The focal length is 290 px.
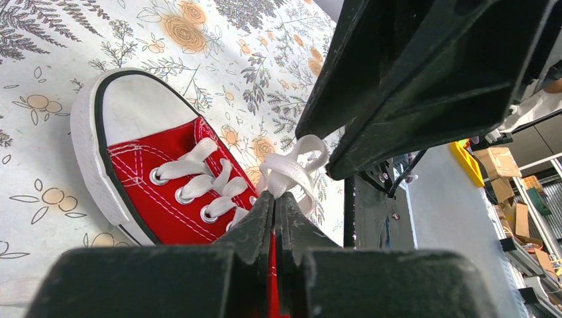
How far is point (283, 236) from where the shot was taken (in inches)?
3.34

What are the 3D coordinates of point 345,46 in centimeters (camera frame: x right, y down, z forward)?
(2.8, -5.0, 12.4)

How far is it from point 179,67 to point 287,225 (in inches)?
8.50

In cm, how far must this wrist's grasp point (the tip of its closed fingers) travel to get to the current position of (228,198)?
2.9

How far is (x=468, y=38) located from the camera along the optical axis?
106mm

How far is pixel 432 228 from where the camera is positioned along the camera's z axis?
44.4 centimetres

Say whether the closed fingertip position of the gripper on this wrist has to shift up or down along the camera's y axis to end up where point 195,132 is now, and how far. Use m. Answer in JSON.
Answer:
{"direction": "up", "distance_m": 0.037}

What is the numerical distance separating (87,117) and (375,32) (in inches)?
5.76

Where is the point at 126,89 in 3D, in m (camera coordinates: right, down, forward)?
(-0.087, -0.040, 0.157)

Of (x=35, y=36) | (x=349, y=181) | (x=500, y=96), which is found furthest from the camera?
(x=349, y=181)

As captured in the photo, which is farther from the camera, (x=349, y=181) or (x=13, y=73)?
(x=349, y=181)

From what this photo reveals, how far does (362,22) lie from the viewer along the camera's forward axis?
0.395 ft

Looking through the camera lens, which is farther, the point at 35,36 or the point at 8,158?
the point at 35,36

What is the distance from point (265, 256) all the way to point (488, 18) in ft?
0.37

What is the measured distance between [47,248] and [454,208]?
0.62m

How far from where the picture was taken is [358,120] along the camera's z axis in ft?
0.38

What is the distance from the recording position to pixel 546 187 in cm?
349.0

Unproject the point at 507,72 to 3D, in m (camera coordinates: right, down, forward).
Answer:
(0.086, -0.034, 0.108)

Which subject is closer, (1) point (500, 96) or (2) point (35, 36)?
(1) point (500, 96)

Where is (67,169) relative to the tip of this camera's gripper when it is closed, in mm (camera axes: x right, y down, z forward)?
(-122, -14, 14)

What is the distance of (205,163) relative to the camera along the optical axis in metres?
0.17

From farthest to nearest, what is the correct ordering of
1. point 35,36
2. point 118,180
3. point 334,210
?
point 334,210
point 35,36
point 118,180

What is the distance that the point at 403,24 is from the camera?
12.5 centimetres

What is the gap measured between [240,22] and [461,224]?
523 millimetres

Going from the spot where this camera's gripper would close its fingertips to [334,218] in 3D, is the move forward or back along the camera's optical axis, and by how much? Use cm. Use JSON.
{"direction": "forward", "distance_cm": 15.2}

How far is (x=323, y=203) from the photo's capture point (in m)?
0.30

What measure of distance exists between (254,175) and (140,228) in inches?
4.76
